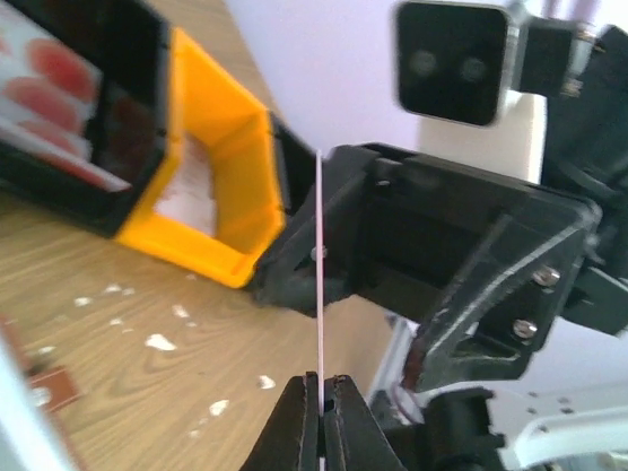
Estimate, in the real 3D scene, the distance from pixel <483, 33> to pixel <32, 49>. (in inches) Answer: Pixel <483, 33> and pixel <32, 49> sit about 12.2 in from each other.
Estimate the camera's range to pixel <32, 49>. (in inches) Answer: Pixel <32, 49> appears at a camera distance of 12.3 in.
Say the depth of pixel <483, 33>. (in inches) Answer: Measured from the camera, pixel <483, 33> is 5.5 in away.
